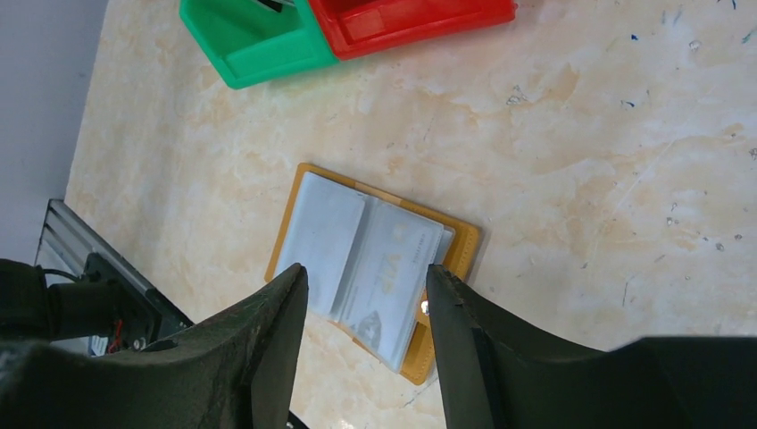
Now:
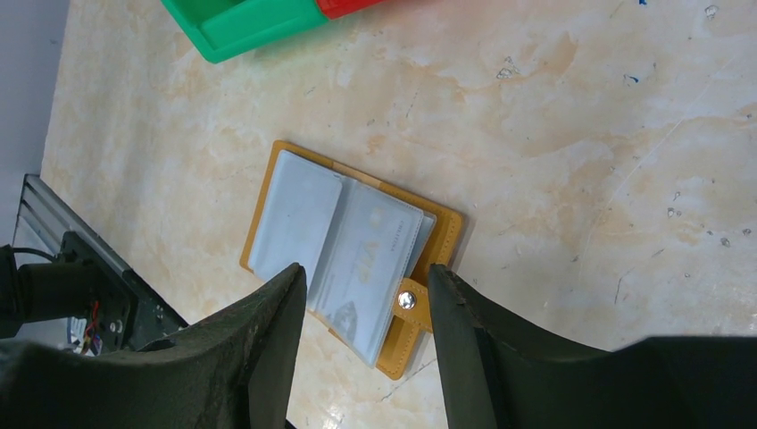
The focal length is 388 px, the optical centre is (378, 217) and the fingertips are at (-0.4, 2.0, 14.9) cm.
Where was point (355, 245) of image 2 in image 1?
[378, 258]
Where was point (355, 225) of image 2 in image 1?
[378, 240]
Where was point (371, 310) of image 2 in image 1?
[395, 319]
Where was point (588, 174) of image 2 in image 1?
[593, 189]
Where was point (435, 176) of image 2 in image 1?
[452, 193]
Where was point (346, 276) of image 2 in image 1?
[369, 287]
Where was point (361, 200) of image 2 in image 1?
[383, 216]
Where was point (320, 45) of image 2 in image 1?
[342, 76]
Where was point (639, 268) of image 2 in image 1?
[643, 273]
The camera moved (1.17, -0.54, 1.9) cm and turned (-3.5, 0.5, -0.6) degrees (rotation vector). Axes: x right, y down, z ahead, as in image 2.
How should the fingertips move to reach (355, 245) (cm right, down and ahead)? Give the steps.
In image 1: (378, 258)
Lens distortion: small
With the camera's turn undone = (378, 258) rotated by (3.5, -0.5, 0.6) degrees = (374, 234)
Parallax in x = 374 - 355 = 19 px
Pixels from centre = 374 - 378 = -4 px
Depth = (focal length * move right - pixels from centre * move ahead) / parallax = (388 * 1.17 - (-4) * 1.9) / 19 = (453.96 - (-7.6)) / 19 = 461.56 / 19 = 24.3 cm
Right of the camera = (x - centre x) * depth / focal length = (355 - 378) * 24.3 / 388 = -1.4 cm
Down from the camera = (y - centre y) * depth / focal length = (245 - 217) * 24.3 / 388 = 1.8 cm
Offset = (right, down, depth) - fingertips = (-1.4, 1.8, 24.3) - (-0.4, 2.0, 14.9) = (-1.0, -0.2, 9.4) cm
Would the fingertips close on that exact spot? no
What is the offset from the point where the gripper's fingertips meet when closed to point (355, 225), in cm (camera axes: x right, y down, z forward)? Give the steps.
In image 1: (378, 240)
Lens distortion: small
With the camera's turn undone = (378, 240) rotated by (3.5, -0.5, 0.6) degrees = (374, 216)
Parallax in x = 374 - 355 = 19 px
Pixels from centre = 374 - 378 = -4 px
Depth = (focal length * move right - pixels from centre * move ahead) / parallax = (388 * 1.17 - (-4) * 1.9) / 19 = (453.96 - (-7.6)) / 19 = 461.56 / 19 = 24.3 cm
Right of the camera = (x - centre x) * depth / focal length = (355 - 378) * 24.3 / 388 = -1.4 cm
Down from the camera = (y - centre y) * depth / focal length = (225 - 217) * 24.3 / 388 = 0.5 cm
Offset = (right, down, depth) - fingertips = (-1.4, 0.5, 24.3) - (-0.4, 2.0, 14.9) = (-1.0, -1.5, 9.4) cm
Would the fingertips close on that exact spot? no
